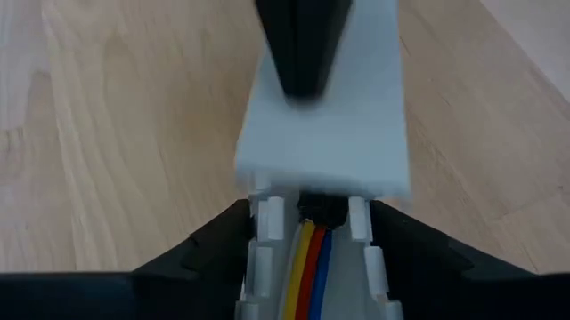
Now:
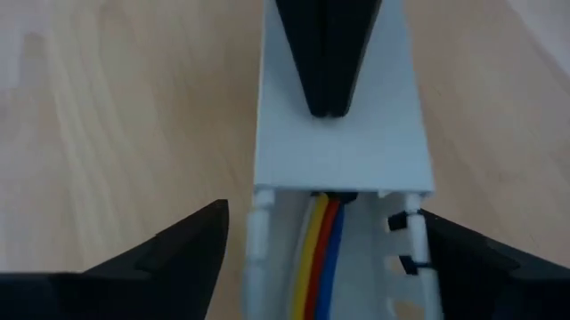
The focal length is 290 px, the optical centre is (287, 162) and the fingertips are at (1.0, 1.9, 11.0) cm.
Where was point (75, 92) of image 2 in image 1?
[79, 127]
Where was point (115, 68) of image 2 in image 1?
[119, 104]
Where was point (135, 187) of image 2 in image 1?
[135, 222]
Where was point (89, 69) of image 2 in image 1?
[93, 105]
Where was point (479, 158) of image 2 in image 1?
[481, 186]
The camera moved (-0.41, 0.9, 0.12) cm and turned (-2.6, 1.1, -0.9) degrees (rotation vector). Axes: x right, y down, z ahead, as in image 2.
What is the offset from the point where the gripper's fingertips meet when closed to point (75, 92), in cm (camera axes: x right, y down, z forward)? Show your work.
Same point in image 1: (79, 127)
Lens distortion: small
Without the rotation = (79, 127) rotated by (2.6, -1.1, 0.9) degrees = (70, 110)
Shift in y = 110 − 92 = 18 px
Pixels from centre = 110 − 162 = -52 px
Depth = (focal length × move down − pixels from centre × move ahead) ÷ shift = (290 × 0.9 − (-52) × 0.12) ÷ 18 = (261 − (-6.24)) ÷ 18 = 267.24 ÷ 18 = 14.8 cm
Right of the camera ≈ -11.0 cm
Down from the camera ≈ -3.7 cm
Offset = (right, down, depth) − fingertips = (-11.0, -3.7, 14.8) − (1.0, 1.9, 11.0) = (-12.0, -5.6, 3.8) cm
If I closed now, would that point be between the fingertips? no
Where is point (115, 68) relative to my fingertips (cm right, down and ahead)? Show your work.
Same point in image 1: (119, 104)
Lens distortion: small
Without the rotation = (119, 104) rotated by (2.6, -1.1, 0.9) degrees = (111, 87)
Shift in y = 87 − 68 = 19 px
Pixels from centre = 87 − 162 = -75 px
Depth = (focal length × move down − pixels from centre × move ahead) ÷ shift = (290 × 0.9 − (-75) × 0.12) ÷ 19 = (261 − (-9)) ÷ 19 = 270 ÷ 19 = 14.2 cm
Right of the camera = (x − centre x) × depth ÷ focal length = (115 − 287) × 14.2 ÷ 290 = -8.4 cm
Down from the camera = (y − centre y) × depth ÷ focal length = (68 − 162) × 14.2 ÷ 290 = -4.6 cm
Offset = (right, down, depth) − fingertips = (-8.4, -4.6, 14.2) − (1.0, 1.9, 11.0) = (-9.4, -6.5, 3.2) cm
If I closed now, would that point be between the fingertips? no
